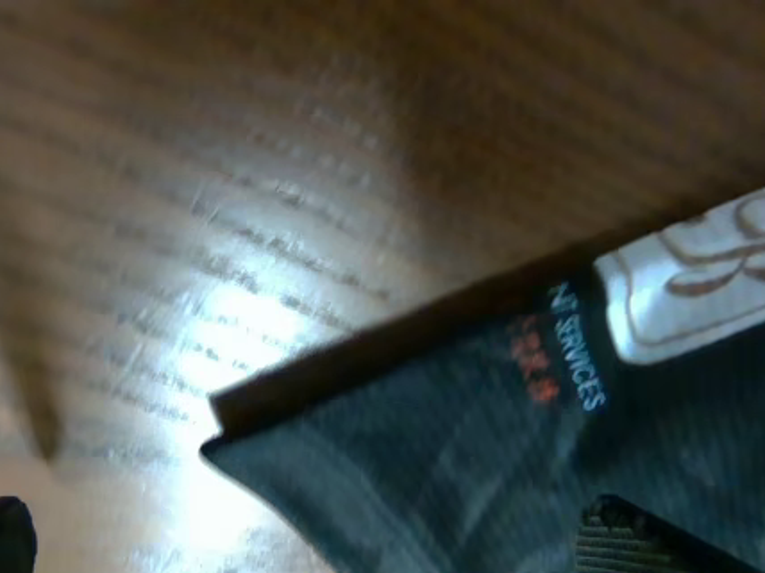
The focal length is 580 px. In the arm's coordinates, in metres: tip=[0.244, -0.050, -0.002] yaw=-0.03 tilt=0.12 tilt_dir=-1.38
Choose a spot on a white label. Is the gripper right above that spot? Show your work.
White label: pixel (751, 261)
Spot straight below the gripper: (301, 479)
Gap right in the image ≈ 0.064 m
Gap up in the image ≈ 0.045 m
Image right, in the arm's axes = (cos(yaw), sin(yaw)) = (cos(-0.03), sin(-0.03)) = (1.000, -0.030)
Image up, in the arm's axes = (-sin(yaw), cos(yaw)) = (0.030, 1.000)
Move = gap right × image right + gap up × image up = 0.064 × (1.000, -0.030) + 0.045 × (0.030, 1.000) = (0.065, 0.043) m
Target = tip + move = (0.244, -0.050) + (0.065, 0.043) = (0.309, -0.007) m
Length of the move = √(0.065² + 0.043²) = 0.078 m
Lined up (within 0.02 m)? 0.078 ≥ 0.02, so no
